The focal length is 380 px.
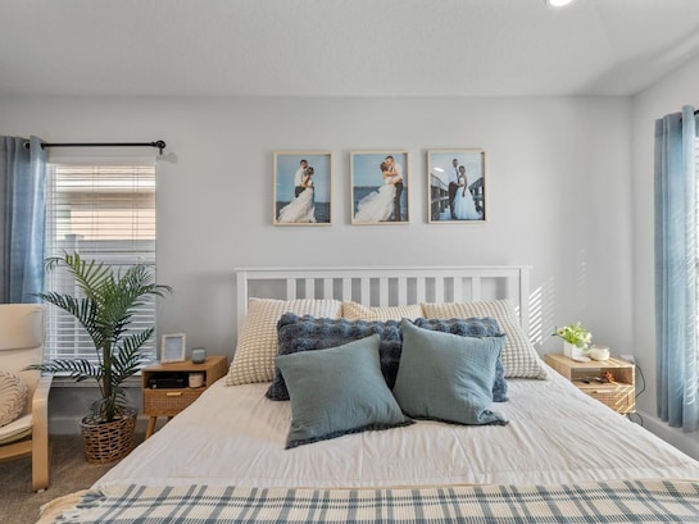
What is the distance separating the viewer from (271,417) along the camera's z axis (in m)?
1.60

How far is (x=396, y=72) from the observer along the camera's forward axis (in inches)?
91.7

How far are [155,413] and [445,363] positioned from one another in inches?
74.5

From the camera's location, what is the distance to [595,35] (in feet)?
6.29

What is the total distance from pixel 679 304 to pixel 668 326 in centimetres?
14

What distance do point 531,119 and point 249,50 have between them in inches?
77.2

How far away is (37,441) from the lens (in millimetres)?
2088

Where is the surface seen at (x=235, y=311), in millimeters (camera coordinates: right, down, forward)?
(-817, 361, 2771)

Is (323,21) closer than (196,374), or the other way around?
(323,21)

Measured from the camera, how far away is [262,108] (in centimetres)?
275

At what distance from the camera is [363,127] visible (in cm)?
270

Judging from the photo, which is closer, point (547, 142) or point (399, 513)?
point (399, 513)

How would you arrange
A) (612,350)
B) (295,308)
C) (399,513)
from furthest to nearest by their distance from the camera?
(612,350) → (295,308) → (399,513)

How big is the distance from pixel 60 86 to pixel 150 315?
1.67 meters

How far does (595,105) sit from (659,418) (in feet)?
7.18

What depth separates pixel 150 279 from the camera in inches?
110

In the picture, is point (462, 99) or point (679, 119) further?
point (462, 99)

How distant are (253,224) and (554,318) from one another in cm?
229

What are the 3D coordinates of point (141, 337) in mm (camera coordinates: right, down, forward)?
(-1362, 498, 2567)

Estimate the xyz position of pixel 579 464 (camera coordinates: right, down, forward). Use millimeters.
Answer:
(736, 648, 1160)

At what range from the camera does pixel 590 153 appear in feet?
8.63

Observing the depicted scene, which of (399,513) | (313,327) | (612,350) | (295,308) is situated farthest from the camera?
(612,350)

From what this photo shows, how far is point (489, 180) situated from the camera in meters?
2.66
